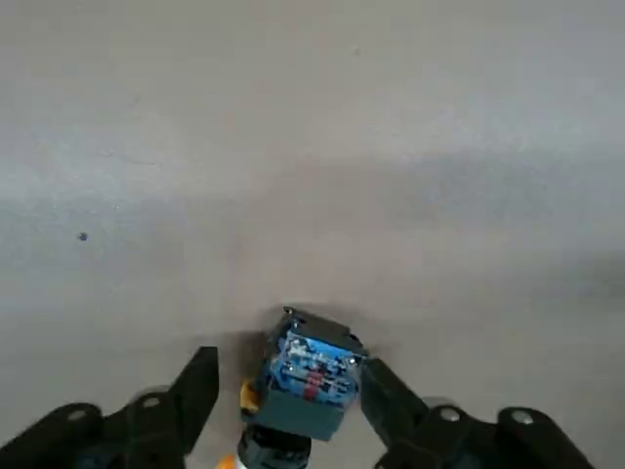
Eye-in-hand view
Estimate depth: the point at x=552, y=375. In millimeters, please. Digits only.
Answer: 168
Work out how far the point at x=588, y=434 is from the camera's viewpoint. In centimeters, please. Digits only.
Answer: 17.4
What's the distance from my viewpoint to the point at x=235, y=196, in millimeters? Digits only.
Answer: 152
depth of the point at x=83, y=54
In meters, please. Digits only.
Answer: 0.142
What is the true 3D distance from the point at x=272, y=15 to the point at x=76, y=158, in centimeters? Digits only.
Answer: 9.4
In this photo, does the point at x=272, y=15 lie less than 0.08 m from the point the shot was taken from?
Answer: No.
